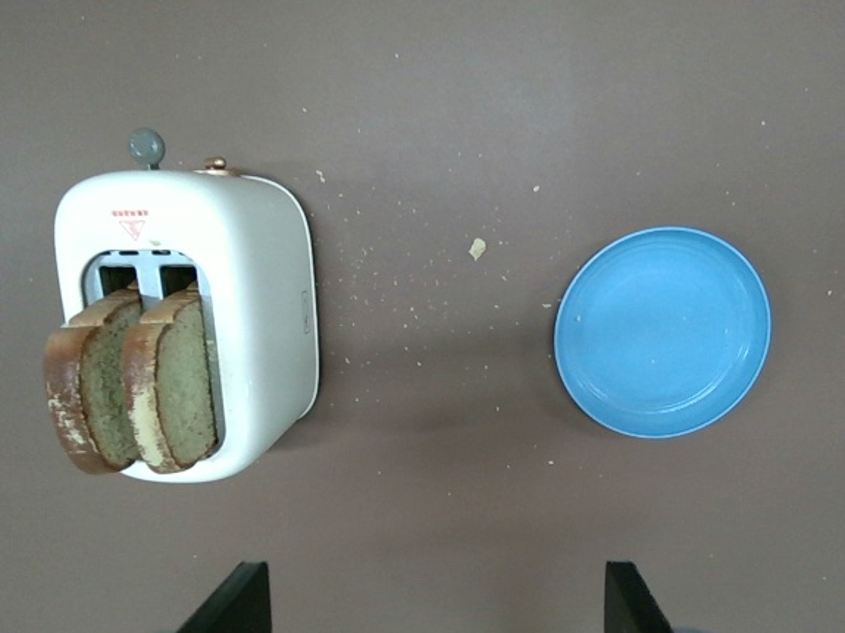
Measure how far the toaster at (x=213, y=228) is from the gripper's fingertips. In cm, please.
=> 30.2 centimeters
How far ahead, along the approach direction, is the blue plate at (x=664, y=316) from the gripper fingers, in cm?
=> 38.0 centimeters
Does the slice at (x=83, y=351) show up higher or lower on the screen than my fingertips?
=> higher
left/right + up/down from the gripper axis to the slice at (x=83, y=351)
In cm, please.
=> left: 21.8 centimeters, then up: 5.2 centimeters
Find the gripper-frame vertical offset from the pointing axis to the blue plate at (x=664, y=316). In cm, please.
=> up: 6.9 centimeters
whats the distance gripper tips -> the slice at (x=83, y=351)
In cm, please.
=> 28.1 centimeters
